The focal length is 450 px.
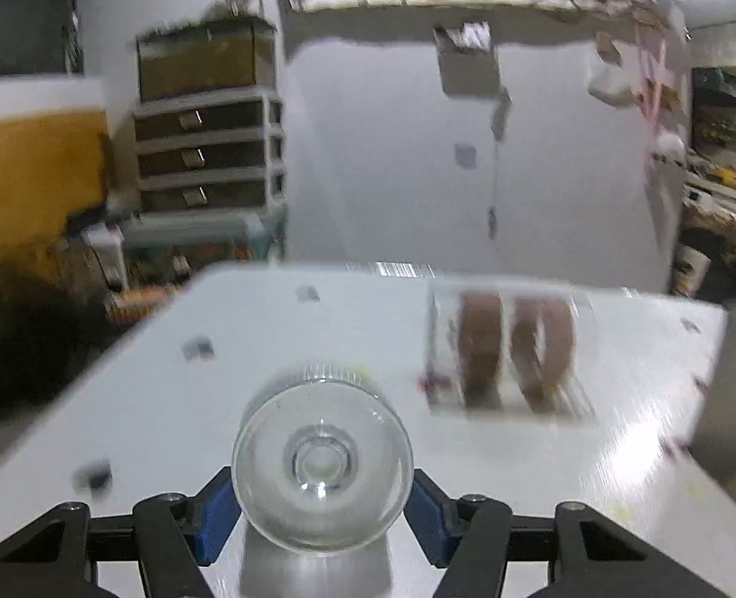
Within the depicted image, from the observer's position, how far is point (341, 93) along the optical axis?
42.93 inches

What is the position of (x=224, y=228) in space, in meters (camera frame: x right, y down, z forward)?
(-0.304, -0.158, 0.937)

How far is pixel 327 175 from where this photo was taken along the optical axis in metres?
1.175

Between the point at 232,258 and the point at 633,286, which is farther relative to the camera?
the point at 633,286

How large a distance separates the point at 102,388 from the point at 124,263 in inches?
28.88

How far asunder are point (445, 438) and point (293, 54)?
1.087 m

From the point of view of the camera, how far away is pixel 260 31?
92.6 cm

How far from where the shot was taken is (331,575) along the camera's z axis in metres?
0.193

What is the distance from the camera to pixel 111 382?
350 millimetres

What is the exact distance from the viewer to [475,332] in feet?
1.046

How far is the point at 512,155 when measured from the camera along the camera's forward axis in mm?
1107

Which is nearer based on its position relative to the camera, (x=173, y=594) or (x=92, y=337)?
(x=173, y=594)

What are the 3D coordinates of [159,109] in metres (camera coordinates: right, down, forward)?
(-0.467, -0.463, 0.916)

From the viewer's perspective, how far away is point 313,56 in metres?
1.055

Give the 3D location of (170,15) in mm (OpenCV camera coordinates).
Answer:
(-514, -830, 1008)

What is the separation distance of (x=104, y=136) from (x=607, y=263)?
150.3 centimetres

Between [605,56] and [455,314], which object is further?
[605,56]

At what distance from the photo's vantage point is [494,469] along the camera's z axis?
0.269 meters

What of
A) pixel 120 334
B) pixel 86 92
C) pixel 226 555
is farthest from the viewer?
pixel 86 92

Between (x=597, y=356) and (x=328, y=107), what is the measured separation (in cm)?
94.4

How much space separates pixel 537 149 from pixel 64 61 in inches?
53.31

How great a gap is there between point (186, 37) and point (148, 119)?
0.224 meters

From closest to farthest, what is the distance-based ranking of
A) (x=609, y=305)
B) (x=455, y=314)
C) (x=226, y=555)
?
1. (x=226, y=555)
2. (x=455, y=314)
3. (x=609, y=305)
